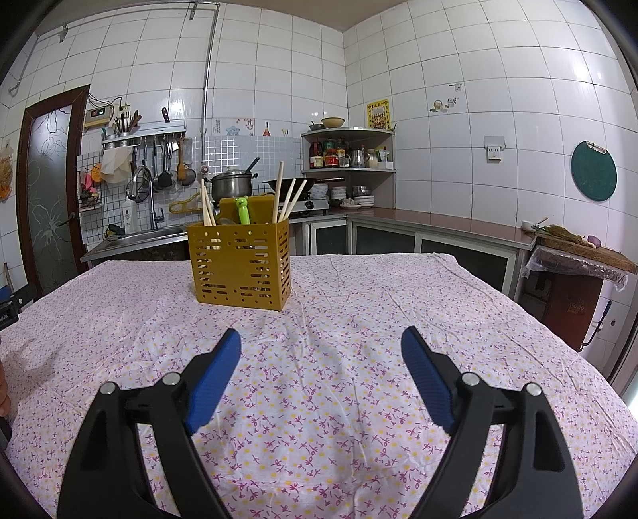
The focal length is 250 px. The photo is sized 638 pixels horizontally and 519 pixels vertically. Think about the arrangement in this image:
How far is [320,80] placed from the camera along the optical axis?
1794 mm

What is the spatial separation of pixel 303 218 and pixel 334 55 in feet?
6.17

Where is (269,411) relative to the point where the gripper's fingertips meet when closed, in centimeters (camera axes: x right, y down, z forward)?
(-4.5, 9.1, 5.2)

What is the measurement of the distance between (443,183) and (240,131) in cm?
150.5

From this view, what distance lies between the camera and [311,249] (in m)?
1.44

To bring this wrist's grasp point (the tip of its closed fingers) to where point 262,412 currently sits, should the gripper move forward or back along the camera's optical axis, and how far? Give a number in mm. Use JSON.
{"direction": "forward", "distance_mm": 50}

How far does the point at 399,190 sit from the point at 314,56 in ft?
4.98

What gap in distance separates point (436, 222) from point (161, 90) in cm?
197.1

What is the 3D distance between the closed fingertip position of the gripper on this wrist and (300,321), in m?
0.20

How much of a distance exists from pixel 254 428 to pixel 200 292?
27.3cm

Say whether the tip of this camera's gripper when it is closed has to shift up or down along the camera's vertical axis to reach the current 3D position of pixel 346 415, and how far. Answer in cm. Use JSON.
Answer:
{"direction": "down", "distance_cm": 9.2}

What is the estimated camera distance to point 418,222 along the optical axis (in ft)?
3.83

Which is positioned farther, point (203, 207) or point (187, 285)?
point (187, 285)

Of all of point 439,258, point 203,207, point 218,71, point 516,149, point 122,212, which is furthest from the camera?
point 218,71

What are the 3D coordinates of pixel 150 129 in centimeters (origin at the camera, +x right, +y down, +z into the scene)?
(-108.4, -85.1, 110.8)

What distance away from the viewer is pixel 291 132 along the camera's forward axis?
178.7 centimetres

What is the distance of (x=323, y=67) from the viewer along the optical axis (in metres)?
1.77

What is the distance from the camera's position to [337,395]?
0.656 ft

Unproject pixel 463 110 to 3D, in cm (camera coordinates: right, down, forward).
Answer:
(96.5, -102.6, 120.0)

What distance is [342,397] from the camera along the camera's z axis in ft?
0.65

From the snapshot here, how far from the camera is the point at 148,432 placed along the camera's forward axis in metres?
0.13

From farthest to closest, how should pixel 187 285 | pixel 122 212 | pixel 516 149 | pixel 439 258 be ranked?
1. pixel 122 212
2. pixel 516 149
3. pixel 439 258
4. pixel 187 285

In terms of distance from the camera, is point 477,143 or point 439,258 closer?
point 439,258

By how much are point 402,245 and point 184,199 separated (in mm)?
1391

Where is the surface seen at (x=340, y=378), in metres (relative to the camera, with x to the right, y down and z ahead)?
(0.020, 0.113, 0.222)

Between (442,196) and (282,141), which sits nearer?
(442,196)

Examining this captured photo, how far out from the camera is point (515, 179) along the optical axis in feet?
3.50
